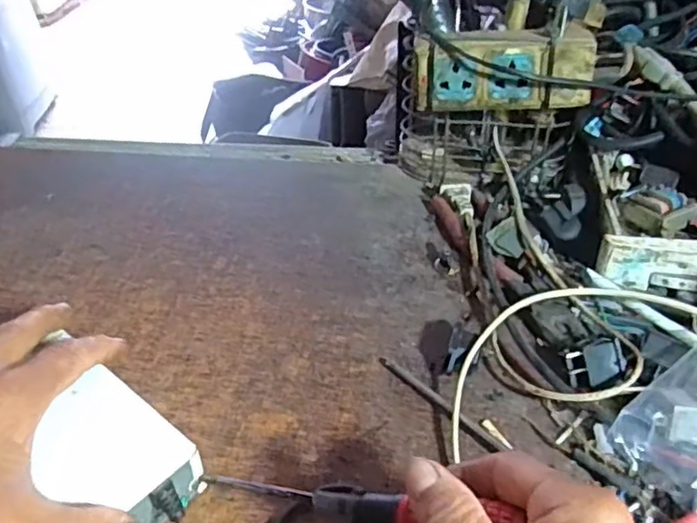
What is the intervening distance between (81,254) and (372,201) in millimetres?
245

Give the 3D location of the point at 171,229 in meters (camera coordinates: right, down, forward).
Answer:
(-0.148, -0.026, 0.530)

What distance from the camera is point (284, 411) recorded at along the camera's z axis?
38.8 centimetres

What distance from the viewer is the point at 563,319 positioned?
0.438m

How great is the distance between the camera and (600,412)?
377mm

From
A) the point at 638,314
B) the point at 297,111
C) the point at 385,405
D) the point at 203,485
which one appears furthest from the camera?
the point at 297,111

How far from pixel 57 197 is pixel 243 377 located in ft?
0.931

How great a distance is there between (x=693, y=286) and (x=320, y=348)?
26.8cm

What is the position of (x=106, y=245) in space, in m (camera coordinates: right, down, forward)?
(-0.197, -0.013, 0.516)

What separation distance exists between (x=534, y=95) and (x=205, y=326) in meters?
0.305

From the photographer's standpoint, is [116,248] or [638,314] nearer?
[638,314]

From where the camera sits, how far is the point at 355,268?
19.33 inches

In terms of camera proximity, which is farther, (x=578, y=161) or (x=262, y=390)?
(x=578, y=161)

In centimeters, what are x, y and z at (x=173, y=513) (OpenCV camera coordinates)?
(-8.5, 12.2, 30.7)

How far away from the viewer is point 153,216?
1.789ft

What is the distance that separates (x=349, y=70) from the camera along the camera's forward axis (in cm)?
187.9

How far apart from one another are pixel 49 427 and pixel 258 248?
0.220 meters

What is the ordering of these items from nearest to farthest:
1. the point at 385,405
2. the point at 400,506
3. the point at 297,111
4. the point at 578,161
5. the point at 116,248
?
1. the point at 400,506
2. the point at 385,405
3. the point at 116,248
4. the point at 578,161
5. the point at 297,111

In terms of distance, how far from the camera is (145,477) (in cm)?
31.6

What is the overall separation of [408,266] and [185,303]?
0.562 feet

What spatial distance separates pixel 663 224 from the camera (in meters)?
0.451

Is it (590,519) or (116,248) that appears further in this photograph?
(116,248)

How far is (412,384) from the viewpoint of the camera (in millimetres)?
403
